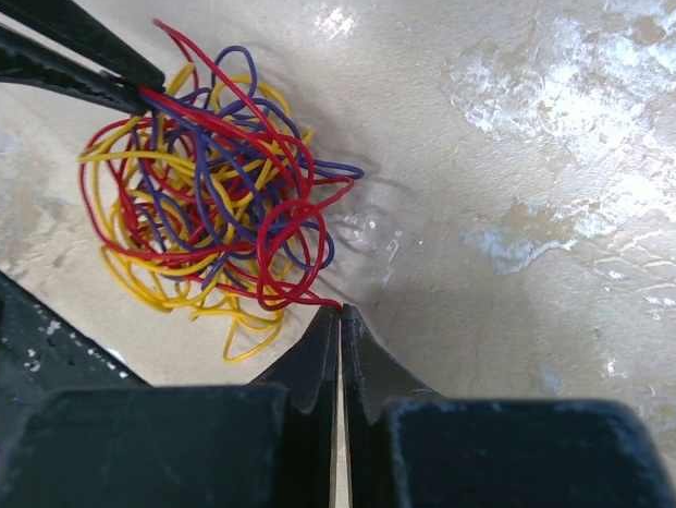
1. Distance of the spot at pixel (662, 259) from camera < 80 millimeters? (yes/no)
No.
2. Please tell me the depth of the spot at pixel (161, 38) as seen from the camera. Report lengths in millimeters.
The range from the camera to the spot at pixel (161, 38) is 183 millimeters.
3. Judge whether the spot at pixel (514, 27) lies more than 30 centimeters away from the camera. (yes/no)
No.
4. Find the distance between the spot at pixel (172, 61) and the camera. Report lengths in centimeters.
The spot at pixel (172, 61) is at a depth of 18.2 centimeters.
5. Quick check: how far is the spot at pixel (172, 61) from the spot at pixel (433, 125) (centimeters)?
distance from the spot at pixel (172, 61) to the spot at pixel (433, 125) is roughly 11.5 centimeters
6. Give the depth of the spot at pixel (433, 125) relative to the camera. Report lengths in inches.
Looking through the camera, the spot at pixel (433, 125) is about 5.8 inches away.
